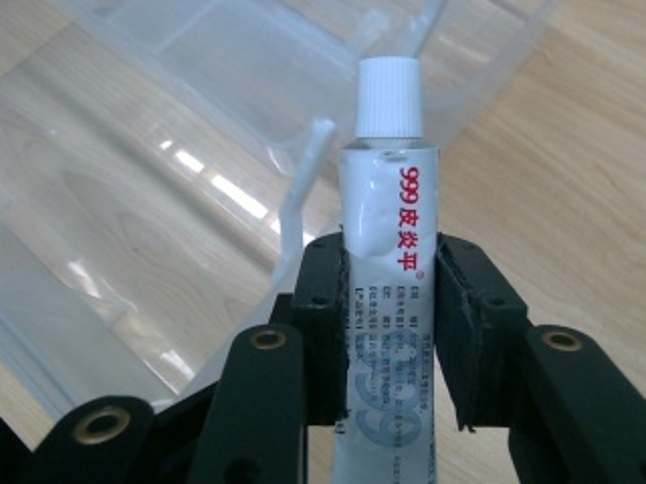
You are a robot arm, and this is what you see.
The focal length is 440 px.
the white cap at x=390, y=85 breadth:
0.014 m
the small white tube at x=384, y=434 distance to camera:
0.094 m
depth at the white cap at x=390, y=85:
0.092 m
